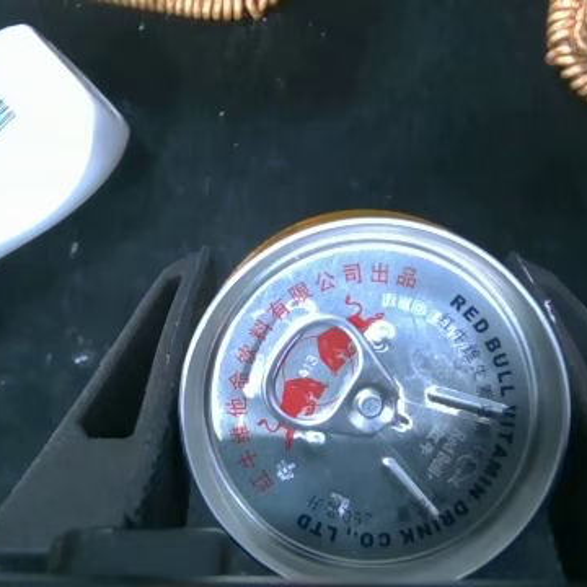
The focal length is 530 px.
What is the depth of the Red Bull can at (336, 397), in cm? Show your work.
Real size: about 6.6 cm
Opposite edges: (180, 397), (568, 397)
Apparent size = 568 - 180 = 388 px
Distance = focal length * real size / apparent size = 530 * 6.6 / 388 = 9.0 cm
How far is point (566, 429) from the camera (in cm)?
8.9
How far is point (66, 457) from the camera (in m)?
0.080
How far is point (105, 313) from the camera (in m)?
0.171
